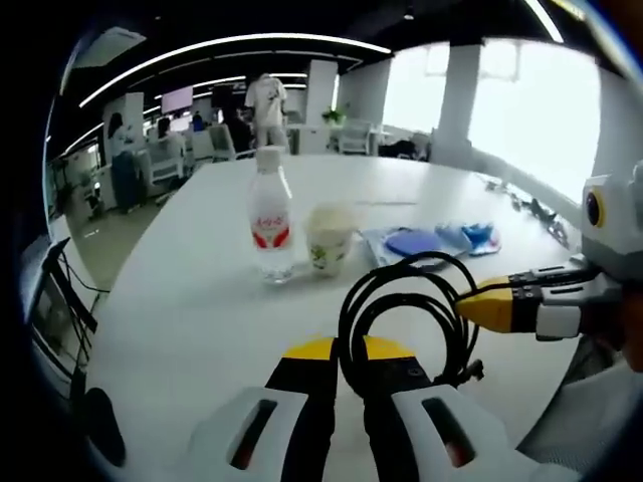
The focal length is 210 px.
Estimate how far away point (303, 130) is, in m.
2.755
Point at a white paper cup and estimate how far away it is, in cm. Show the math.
Position in the image: (332, 226)
Edges: (317, 274), (336, 206)
Span in the image = sqrt((336 - 317)^2 + (274 - 206)^2) = 71 px
Actual span: about 10.2 cm
Depth = focal length * actual span / span in the image = 210 * 10.2 / 71 = 30.2 cm
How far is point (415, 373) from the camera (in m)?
0.071
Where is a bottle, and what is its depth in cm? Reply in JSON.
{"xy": [271, 196], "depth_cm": 21.9}
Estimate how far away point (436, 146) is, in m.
1.299
